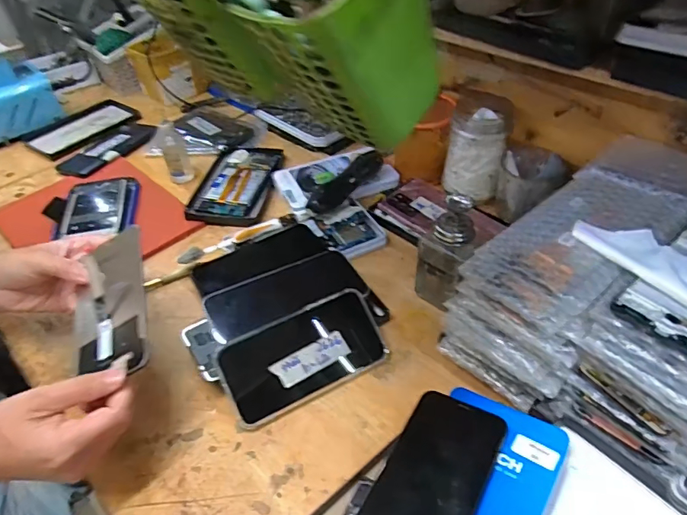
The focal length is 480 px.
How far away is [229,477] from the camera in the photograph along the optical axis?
0.392m

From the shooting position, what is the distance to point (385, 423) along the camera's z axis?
41.9 cm

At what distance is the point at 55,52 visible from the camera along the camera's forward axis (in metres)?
0.918

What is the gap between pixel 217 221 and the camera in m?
0.620

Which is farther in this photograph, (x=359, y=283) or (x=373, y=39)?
(x=359, y=283)

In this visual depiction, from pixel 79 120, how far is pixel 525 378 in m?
0.824

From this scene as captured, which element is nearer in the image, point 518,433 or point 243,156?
point 518,433

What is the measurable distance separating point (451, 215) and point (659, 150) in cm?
21.9

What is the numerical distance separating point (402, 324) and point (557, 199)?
0.190m

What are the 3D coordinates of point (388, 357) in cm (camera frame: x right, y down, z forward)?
(4.3, 9.7, 46.5)

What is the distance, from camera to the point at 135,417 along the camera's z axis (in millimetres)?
431

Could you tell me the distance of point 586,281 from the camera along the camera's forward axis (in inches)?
14.39

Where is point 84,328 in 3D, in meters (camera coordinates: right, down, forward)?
(-0.220, 0.060, 0.409)

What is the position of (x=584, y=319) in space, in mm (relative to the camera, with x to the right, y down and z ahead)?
(179, 46, 357)

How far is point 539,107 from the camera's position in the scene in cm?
55.9

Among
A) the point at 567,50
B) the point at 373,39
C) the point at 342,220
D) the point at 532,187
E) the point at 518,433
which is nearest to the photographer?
the point at 373,39

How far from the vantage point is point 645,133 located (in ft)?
1.594

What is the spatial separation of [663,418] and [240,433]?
32.5 cm

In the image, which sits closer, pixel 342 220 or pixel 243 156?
pixel 342 220

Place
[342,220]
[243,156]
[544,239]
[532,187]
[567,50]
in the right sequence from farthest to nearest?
[243,156] → [342,220] → [532,187] → [567,50] → [544,239]

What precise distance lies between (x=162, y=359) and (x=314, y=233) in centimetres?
21.8

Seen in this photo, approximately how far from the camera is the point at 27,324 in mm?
518

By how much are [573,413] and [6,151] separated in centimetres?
87.1
